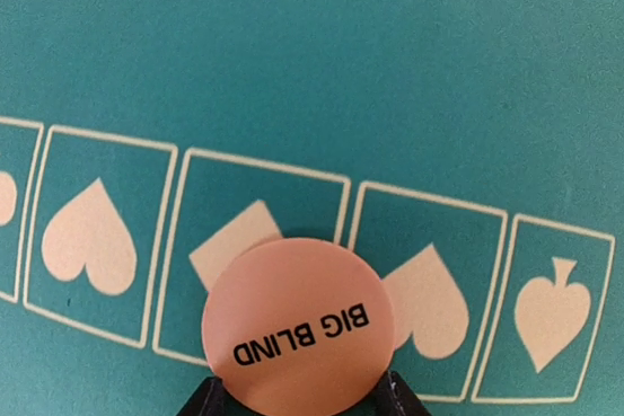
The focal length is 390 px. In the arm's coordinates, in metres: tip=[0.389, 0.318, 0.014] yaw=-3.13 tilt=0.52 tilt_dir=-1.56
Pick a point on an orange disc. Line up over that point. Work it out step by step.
Orange disc: pixel (298, 325)
Spot straight below the gripper: (301, 394)
Gap right in the image ≈ -0.001 m
Gap up in the image ≈ 0.021 m
Image right, in the arm's axes = (cos(yaw), sin(yaw)) = (cos(-3.13), sin(-3.13)) = (-1.000, -0.012)
Image up, in the arm's axes = (-sin(yaw), cos(yaw)) = (0.012, -1.000)
Move = gap right × image right + gap up × image up = -0.001 × (-1.000, -0.012) + 0.021 × (0.012, -1.000) = (0.001, -0.021) m
Target = tip + move = (0.389, 0.318) + (0.001, -0.021) = (0.390, 0.297) m
Length of the move = √(0.001² + (-0.021)²) = 0.021 m
Lined up before the move (within 0.02 m)? 0.021 ≥ 0.02, so no
